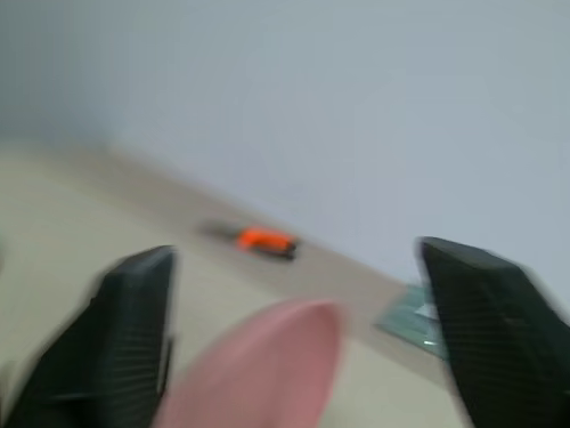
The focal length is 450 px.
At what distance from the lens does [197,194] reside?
0.855 meters

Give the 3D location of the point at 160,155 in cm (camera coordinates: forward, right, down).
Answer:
(88.1, -24.7, -11.5)

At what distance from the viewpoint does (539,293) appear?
0.074 meters

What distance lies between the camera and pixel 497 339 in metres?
0.071

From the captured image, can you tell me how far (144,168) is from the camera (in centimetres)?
90.7

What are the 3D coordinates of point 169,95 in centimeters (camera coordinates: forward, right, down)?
(84.6, -21.9, -22.4)

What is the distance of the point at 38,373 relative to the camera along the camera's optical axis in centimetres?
6.0

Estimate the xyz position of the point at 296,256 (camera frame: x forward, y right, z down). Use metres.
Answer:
(0.718, 0.018, 0.068)

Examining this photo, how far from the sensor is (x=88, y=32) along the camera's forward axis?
2.930 ft

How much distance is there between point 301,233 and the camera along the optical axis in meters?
0.759

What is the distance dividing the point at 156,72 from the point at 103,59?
13.8 cm

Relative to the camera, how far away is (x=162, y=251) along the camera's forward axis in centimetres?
9.6

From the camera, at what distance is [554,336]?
2.62 inches
